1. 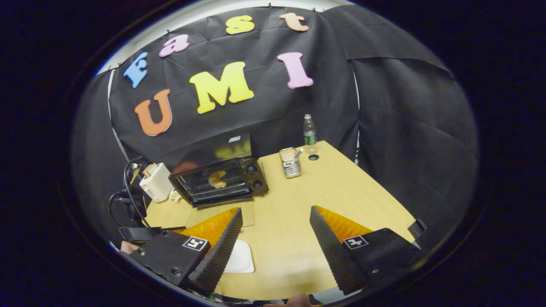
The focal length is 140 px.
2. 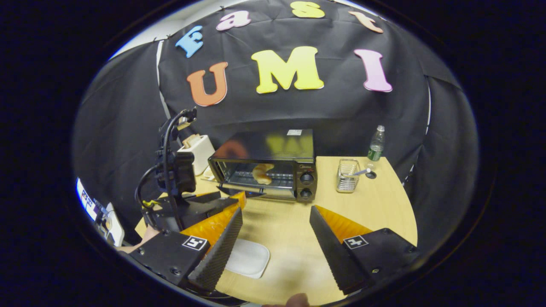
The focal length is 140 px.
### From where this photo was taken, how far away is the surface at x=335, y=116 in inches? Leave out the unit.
24.6

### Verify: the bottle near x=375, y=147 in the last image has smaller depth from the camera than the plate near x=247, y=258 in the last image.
no

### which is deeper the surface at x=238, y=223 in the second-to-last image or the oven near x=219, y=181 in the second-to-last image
oven near x=219, y=181 in the second-to-last image

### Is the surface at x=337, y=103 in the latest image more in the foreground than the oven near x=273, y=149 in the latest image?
no

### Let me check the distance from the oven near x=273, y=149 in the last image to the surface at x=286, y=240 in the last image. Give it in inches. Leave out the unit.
12.4

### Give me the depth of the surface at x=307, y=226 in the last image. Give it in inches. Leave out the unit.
13.9

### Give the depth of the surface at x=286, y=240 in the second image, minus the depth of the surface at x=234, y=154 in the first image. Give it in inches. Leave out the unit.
-4.2

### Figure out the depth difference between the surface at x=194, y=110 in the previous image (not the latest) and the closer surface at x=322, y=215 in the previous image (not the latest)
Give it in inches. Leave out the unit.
22.0

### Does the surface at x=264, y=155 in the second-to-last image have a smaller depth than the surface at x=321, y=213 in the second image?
no

